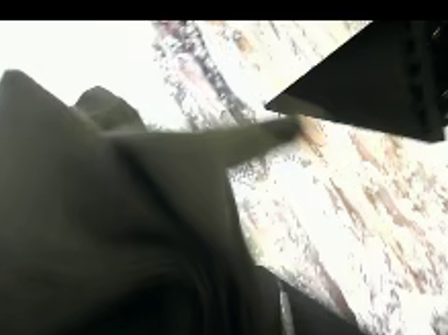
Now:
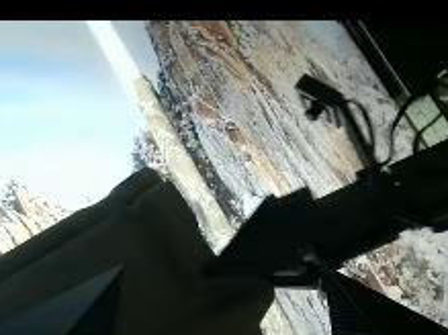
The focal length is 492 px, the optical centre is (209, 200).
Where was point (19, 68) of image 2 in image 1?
out of view
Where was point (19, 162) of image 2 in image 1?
out of view
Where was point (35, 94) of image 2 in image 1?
out of view
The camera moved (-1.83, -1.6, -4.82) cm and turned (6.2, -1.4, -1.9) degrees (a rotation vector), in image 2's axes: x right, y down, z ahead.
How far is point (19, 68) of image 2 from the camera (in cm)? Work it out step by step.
In image 1: out of view, so can't triangulate
Estimated depth ≈ 42.3 cm
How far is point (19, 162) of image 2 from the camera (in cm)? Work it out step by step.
In image 1: out of view, so can't triangulate
Estimated depth ≈ 38.0 cm
